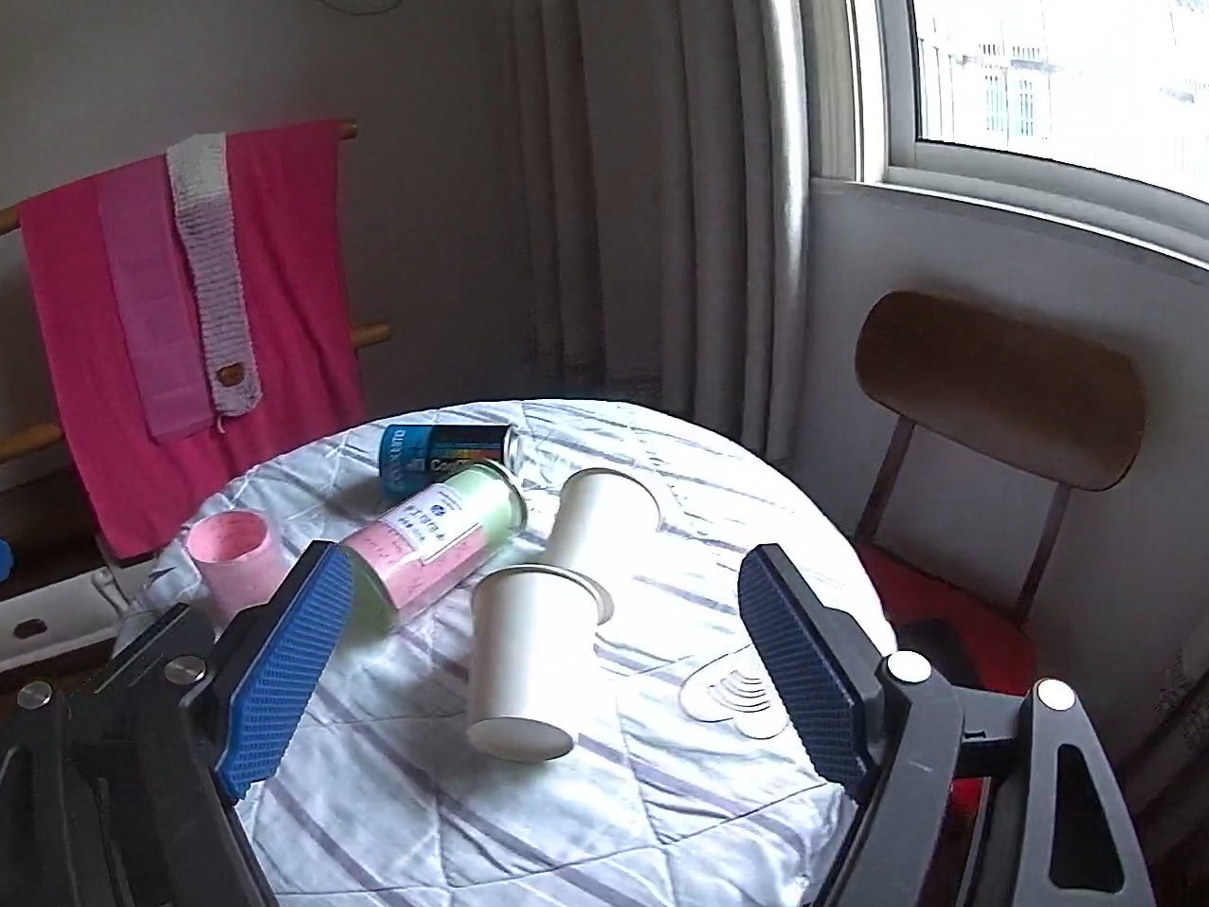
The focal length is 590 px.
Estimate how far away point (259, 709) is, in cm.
7.2
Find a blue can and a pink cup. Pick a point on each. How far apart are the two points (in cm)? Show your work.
Blue can: at (419, 457), depth ≈ 46.1 cm
Pink cup: at (229, 563), depth ≈ 32.1 cm
Offset across the image ≈ 11.4 cm
Depth offset = 46.1 - 32.1 = 14.0 cm
Total distance = sqrt(offset across the image^2 + depth offset^2) = sqrt(11.4^2 + 14.0^2) = 18.1 cm
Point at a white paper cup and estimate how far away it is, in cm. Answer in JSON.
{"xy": [534, 615], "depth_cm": 27.7}
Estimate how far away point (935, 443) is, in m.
0.731
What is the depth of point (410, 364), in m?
1.576
